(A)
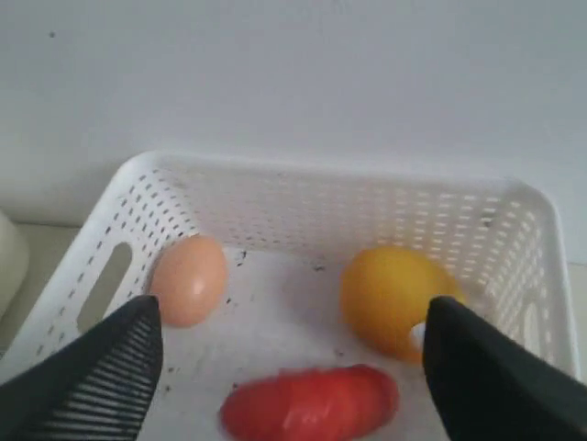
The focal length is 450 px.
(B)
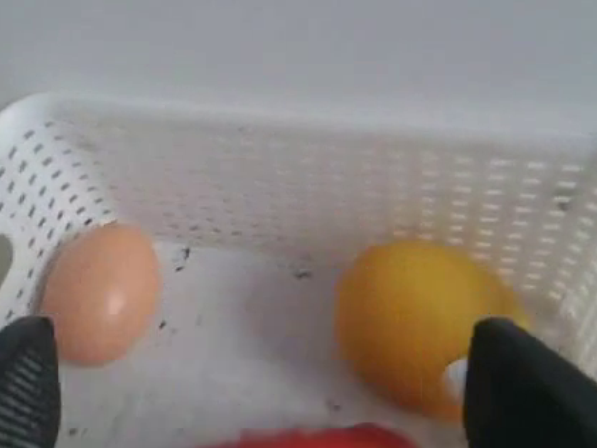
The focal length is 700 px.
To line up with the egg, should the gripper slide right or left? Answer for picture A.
left
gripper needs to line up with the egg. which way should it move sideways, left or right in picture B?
left
